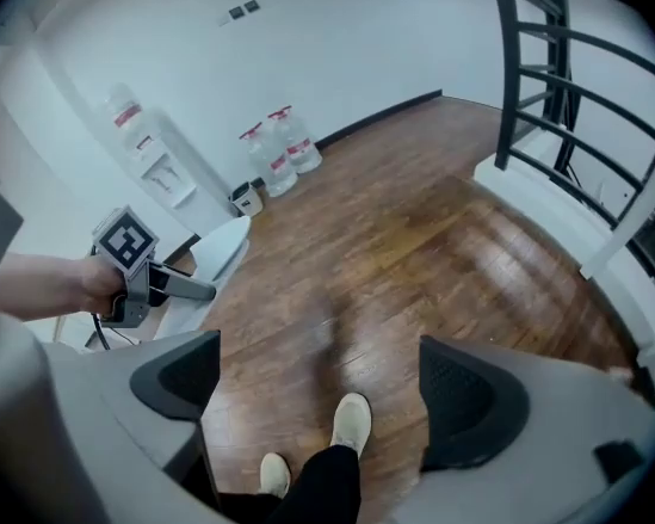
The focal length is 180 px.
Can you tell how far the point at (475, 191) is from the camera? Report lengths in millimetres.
Approximately 761 mm.
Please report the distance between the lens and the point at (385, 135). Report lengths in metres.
The point at (385, 135) sits about 1.375 m away.
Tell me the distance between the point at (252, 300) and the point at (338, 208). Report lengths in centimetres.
72.1 cm or so.
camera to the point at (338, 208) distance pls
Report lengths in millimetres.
1054 mm from the camera.
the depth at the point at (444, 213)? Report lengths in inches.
I'd estimate 30.3 in.
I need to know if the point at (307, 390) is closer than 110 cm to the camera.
Yes.
